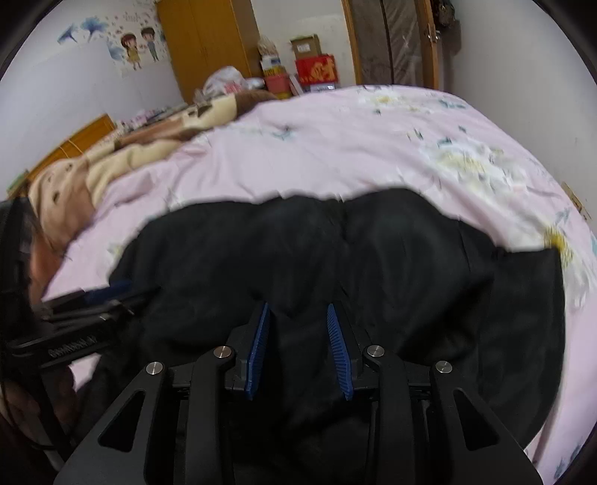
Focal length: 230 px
Query: How far away from the viewer does the spot at 415,382 sit?
Result: Approx. 6.3 centimetres.
Query: How far away from the viewer does the spot at 194,144 sit?
Result: Approx. 64.7 centimetres.
Query: How far away from the viewer does the spot at 411,92 sit?
Result: Approx. 66.0 centimetres.
Query: How far away from the viewer does the spot at 209,83 sit?
Result: Approx. 141.7 centimetres.
Query: How far away from the viewer does the spot at 448,167 sit?
Result: Approx. 28.3 centimetres.
Query: How far away from the viewer does the spot at 114,331 sit?
Result: Approx. 9.5 centimetres.
Query: Need depth of the spot at 175,151 from the camera.
Result: Approx. 67.3 centimetres.
